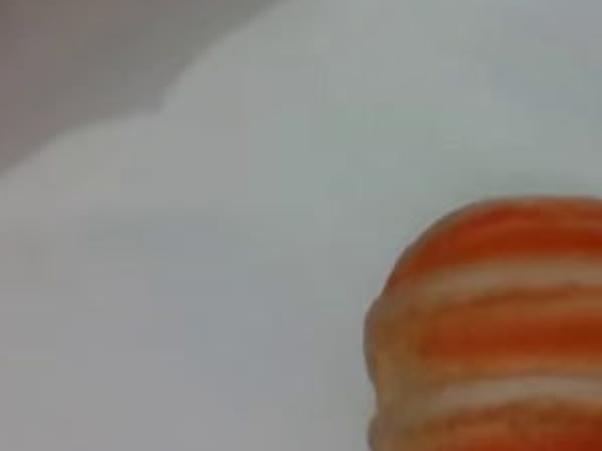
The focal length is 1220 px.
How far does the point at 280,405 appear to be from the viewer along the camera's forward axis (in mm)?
222

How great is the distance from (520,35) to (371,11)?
0.033 m

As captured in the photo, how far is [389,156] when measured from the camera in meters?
0.246

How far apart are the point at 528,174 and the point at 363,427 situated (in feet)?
0.204

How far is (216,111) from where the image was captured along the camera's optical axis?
0.828 ft

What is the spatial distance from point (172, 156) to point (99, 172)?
0.015m

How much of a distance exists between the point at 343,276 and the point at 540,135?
0.169 ft

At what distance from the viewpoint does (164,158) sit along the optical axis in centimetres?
24.7

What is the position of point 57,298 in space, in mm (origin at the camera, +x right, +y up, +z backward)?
(-46, -14, -233)

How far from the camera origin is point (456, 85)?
25.4 cm

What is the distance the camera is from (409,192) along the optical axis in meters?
0.242

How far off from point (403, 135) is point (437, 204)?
17 mm

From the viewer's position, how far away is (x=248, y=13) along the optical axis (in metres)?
0.264

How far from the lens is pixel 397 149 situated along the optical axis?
0.809 ft

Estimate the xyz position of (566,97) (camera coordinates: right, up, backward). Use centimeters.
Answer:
(5.5, 2.7, -25.2)

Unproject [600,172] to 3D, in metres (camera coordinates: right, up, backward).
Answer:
(0.060, 0.011, -0.243)

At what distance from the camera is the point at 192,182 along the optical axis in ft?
0.801

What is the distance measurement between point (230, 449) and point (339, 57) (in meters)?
0.088
